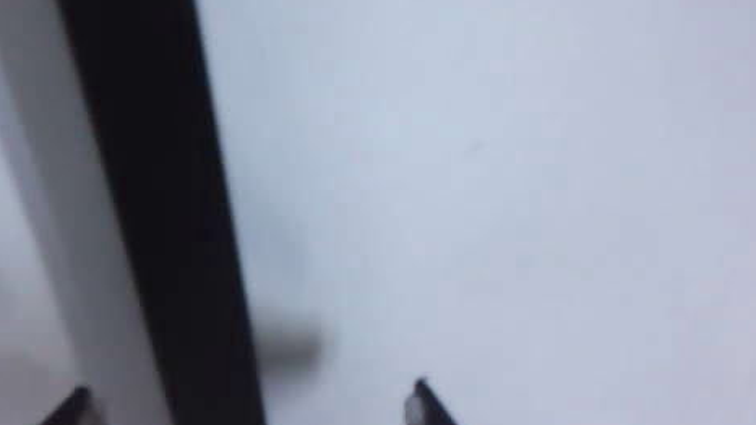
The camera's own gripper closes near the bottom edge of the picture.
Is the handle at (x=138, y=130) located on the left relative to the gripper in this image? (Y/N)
Y.
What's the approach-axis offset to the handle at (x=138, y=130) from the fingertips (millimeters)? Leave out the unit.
14
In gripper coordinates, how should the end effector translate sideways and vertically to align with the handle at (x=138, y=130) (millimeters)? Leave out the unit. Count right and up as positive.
[-14, 33]
